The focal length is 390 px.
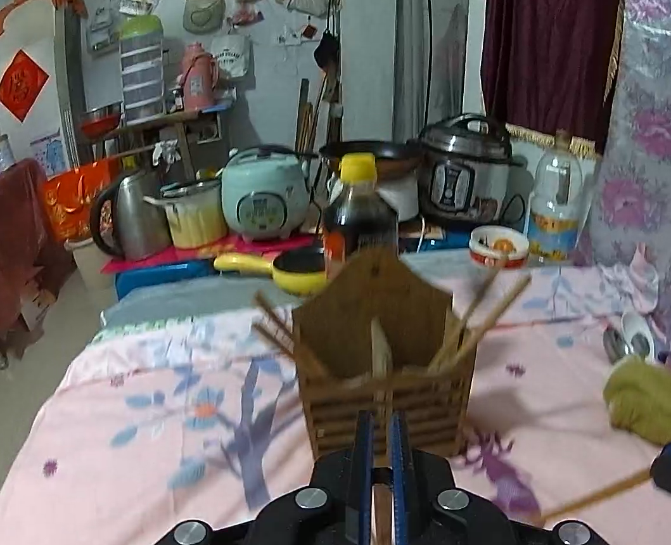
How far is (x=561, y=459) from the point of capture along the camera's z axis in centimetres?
30.3

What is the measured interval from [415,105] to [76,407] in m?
2.207

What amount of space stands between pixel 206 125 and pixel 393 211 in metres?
1.885

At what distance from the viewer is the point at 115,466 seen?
341mm

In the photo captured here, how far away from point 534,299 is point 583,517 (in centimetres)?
40.9

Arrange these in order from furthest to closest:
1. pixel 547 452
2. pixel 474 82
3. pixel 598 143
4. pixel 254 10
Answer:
1. pixel 254 10
2. pixel 474 82
3. pixel 598 143
4. pixel 547 452

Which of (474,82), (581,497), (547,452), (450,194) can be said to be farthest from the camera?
(474,82)

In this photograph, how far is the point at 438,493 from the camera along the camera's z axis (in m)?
0.077

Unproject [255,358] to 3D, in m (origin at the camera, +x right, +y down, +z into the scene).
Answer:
(-0.111, 0.114, 0.514)

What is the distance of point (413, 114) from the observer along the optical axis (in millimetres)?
2149

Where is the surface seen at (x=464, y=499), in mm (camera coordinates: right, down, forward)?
(28, 50, 72)

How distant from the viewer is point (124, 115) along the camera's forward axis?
5.769 ft

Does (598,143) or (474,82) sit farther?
(474,82)

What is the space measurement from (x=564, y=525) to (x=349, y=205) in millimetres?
327

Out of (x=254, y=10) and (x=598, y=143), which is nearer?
(x=598, y=143)

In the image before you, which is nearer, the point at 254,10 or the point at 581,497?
the point at 581,497

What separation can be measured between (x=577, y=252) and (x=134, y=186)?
1.050 metres

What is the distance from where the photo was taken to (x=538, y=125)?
863mm

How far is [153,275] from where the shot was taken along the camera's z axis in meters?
0.889

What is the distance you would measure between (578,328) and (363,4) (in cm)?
206.5

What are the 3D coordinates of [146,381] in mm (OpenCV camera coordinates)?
(-267, 141, 484)

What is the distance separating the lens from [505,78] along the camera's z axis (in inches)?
36.53

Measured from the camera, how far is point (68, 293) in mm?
1795
